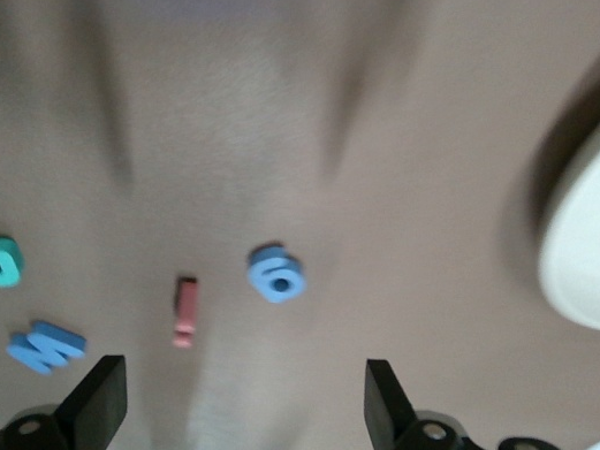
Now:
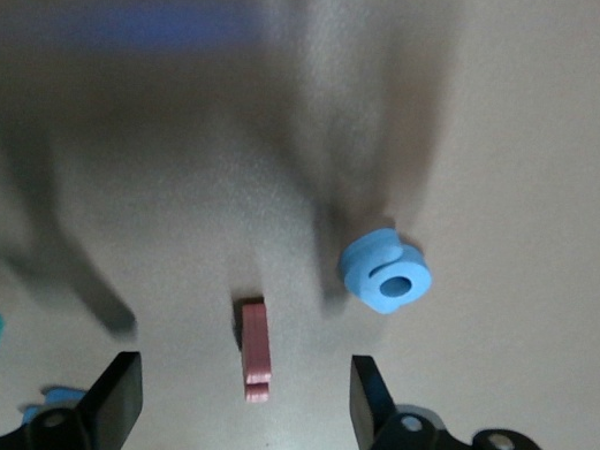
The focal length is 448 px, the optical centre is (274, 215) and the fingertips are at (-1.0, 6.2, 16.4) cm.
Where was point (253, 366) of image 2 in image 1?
[182, 321]
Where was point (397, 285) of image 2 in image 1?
[283, 285]
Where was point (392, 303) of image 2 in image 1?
[278, 296]
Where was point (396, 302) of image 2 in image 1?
[281, 295]
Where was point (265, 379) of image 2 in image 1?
[190, 330]
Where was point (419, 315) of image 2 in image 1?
[299, 310]
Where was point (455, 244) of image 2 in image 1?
[328, 263]
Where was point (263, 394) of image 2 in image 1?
[185, 340]
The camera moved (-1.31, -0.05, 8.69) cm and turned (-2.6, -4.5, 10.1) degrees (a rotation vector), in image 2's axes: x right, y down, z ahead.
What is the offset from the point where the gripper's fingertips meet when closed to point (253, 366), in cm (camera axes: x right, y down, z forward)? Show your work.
In image 1: (182, 321)
Lens distortion: small
Corrected for the turn = (182, 321) rotated by (2.6, 4.5, -10.1) degrees = (236, 310)
Shift in y = 310 - 366 = -56 px
Pixels from centre = 310 - 215 = 95 px
Depth = (focal length × move down - pixels from centre × move ahead) / shift = (448 × (-0.05) - 95 × 8.69) / (-56) = (-22.4 - 825.55) / (-56) = -847.95 / (-56) = 15.1 cm
Right of the camera = (x - centre x) × depth / focal length = (253 - 274) × 15.1 / 448 = -0.7 cm
Down from the camera = (y - centre y) × depth / focal length = (366 - 215) × 15.1 / 448 = 5.1 cm
From the fingertips = (right, down, depth) - fingertips = (-0.7, 5.1, 15.1) - (-1.0, 6.2, 16.4) = (0.3, -1.1, -1.3) cm
Between the fingers? maybe
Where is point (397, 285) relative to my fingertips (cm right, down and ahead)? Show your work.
In image 1: (283, 285)
Lens distortion: small
Corrected for the turn = (283, 285) rotated by (2.6, 4.5, -10.1) degrees = (328, 259)
Shift in x = 328 - 397 = -69 px
Pixels from centre = 328 - 274 = 54 px
Depth = (focal length × move right - pixels from centre × move ahead) / shift = (448 × (-1.31) - 54 × 8.69) / (-69) = (-586.88 - 469.26) / (-69) = -1056.14 / (-69) = 15.3 cm
Right of the camera = (x - centre x) × depth / focal length = (397 - 274) × 15.3 / 448 = 4.2 cm
Down from the camera = (y - centre y) × depth / focal length = (285 - 215) × 15.3 / 448 = 2.4 cm
From the fingertips = (right, down, depth) - fingertips = (4.2, 2.4, 15.3) - (-1.0, 6.2, 16.4) = (5.2, -3.8, -1.1) cm
Between the fingers? no
